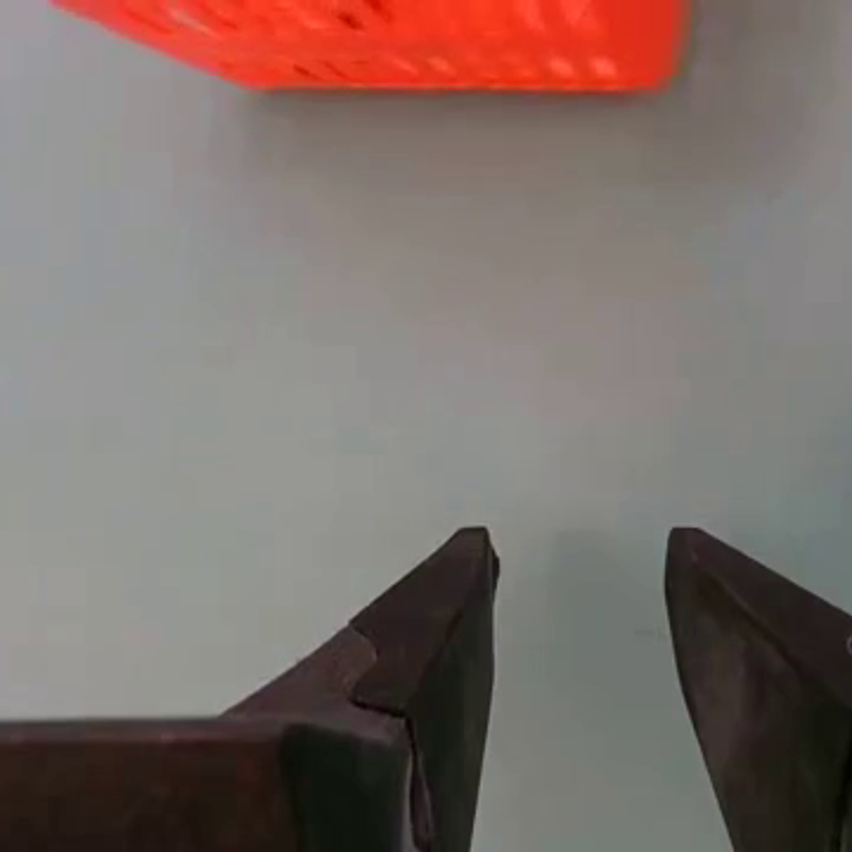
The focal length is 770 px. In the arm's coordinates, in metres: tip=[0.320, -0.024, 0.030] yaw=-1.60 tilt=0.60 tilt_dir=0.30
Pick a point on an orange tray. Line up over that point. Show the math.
Orange tray: pixel (389, 39)
Where the gripper would land: (599, 570)
Gap right in the image ~ -0.024 m
Gap up in the image ~ 0.077 m
Image right, in the arm's axes = (cos(yaw), sin(yaw)) = (cos(-1.60), sin(-1.60)) = (-0.029, -1.000)
Image up, in the arm's axes = (-sin(yaw), cos(yaw)) = (1.000, -0.029)
Move = gap right * image right + gap up * image up = -0.024 * (-0.029, -1.000) + 0.077 * (1.000, -0.029) = (0.078, 0.022) m
Goal = tip + move = (0.320, -0.024) + (0.078, 0.022) = (0.398, -0.002) m
Distance to move = sqrt(0.078**2 + 0.022**2) = 0.081 m
Lined up already (within 0.02 m)? 0.081 >= 0.02, so no
